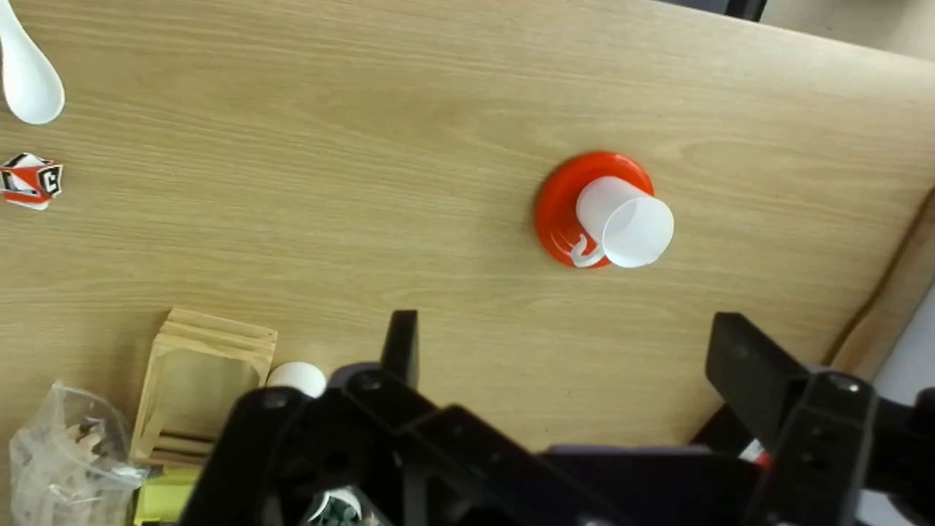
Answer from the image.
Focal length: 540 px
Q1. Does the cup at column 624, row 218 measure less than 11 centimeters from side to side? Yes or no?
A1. yes

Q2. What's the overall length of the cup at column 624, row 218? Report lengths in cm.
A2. 10.3 centimeters

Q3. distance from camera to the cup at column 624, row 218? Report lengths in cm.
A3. 52.3 centimeters

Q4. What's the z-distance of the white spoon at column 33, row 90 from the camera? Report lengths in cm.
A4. 46.1 centimeters

